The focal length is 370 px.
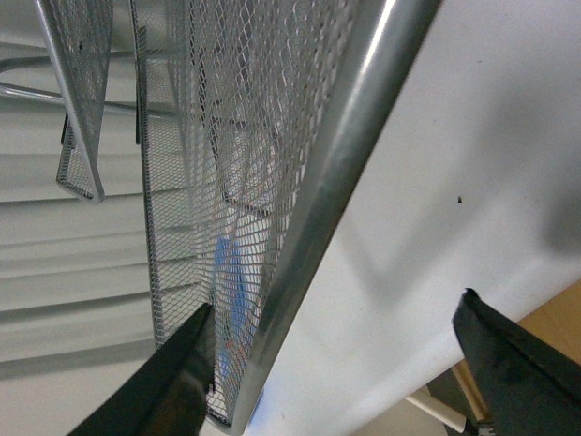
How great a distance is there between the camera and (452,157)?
15.9 centimetres

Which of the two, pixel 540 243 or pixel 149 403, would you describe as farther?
pixel 540 243

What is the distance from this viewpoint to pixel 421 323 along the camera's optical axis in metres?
0.185

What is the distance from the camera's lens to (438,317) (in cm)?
17.2

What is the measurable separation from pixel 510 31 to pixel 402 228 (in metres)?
0.098

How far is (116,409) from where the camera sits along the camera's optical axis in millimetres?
64

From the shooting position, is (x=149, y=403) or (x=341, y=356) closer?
(x=149, y=403)

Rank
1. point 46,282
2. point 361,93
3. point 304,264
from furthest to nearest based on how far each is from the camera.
point 46,282, point 304,264, point 361,93

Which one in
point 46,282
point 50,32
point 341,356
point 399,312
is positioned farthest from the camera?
point 46,282

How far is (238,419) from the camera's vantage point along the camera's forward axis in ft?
0.496

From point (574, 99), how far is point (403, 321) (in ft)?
0.422

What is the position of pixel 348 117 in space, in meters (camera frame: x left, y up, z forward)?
(-0.010, 0.017, 0.064)

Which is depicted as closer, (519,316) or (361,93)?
(361,93)

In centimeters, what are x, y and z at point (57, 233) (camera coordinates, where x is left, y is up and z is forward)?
(40.6, -2.6, 64.4)

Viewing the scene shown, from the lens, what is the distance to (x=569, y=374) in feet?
0.229

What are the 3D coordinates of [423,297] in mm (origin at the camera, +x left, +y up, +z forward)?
(-65, -39, 182)

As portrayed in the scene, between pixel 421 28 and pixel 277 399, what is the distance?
483 millimetres

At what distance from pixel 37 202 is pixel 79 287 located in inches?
10.51

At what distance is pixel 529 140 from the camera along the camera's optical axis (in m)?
0.124

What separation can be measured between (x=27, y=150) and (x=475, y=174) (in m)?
0.564

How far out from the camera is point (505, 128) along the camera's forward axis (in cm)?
13.3

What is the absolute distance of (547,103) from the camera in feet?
0.387

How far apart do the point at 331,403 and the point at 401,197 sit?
19.5cm
